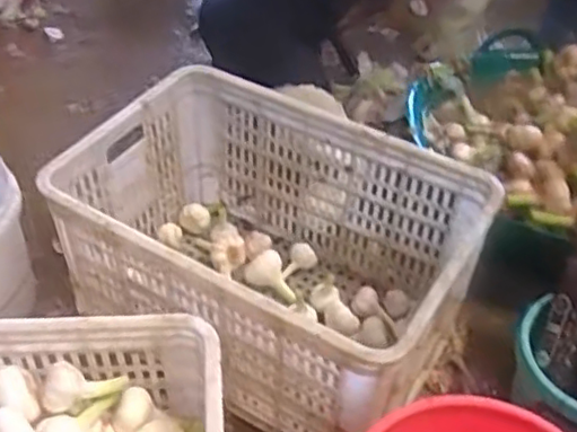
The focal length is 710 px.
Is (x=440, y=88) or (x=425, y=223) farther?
(x=440, y=88)

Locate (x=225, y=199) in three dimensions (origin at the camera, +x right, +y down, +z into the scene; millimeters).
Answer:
(-113, -30, 1269)

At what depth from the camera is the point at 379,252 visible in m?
1.158

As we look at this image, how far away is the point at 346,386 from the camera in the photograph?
0.832 meters

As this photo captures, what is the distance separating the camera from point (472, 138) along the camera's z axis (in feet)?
4.264

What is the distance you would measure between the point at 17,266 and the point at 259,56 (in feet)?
2.351

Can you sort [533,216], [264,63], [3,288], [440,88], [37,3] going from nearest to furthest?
[3,288] < [533,216] < [440,88] < [264,63] < [37,3]

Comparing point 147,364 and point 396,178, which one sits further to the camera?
point 396,178

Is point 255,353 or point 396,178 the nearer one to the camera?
point 255,353

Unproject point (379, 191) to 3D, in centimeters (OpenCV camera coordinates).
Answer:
(13.7, -3.7, 107.7)

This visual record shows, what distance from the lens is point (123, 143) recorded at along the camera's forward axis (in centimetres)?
105.5

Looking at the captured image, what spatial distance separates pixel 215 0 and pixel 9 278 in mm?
690

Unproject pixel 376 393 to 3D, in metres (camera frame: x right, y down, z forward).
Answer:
(0.104, 0.210, 0.836)

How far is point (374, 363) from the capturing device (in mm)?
761

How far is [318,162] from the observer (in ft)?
3.647

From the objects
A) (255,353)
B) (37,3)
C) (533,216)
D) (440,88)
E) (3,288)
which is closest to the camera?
(255,353)

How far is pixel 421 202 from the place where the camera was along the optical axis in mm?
1041

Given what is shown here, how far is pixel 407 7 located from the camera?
5.810ft

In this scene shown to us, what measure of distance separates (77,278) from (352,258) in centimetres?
44.7

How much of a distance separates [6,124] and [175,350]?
932mm

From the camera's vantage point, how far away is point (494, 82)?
1.473m

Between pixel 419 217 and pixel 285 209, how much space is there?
249 millimetres

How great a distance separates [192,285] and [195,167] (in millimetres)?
438
